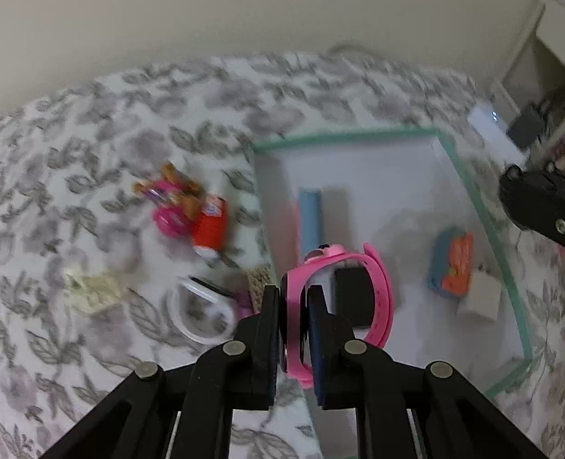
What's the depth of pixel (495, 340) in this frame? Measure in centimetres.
21.3 centimetres.
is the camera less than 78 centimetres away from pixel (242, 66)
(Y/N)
Y.
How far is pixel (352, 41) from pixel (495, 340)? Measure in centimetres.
48.4 centimetres.
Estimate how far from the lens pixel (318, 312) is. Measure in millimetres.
99 millimetres.
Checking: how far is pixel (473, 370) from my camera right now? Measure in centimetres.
20.1 centimetres.
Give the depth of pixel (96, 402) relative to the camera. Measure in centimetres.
17.9 centimetres.
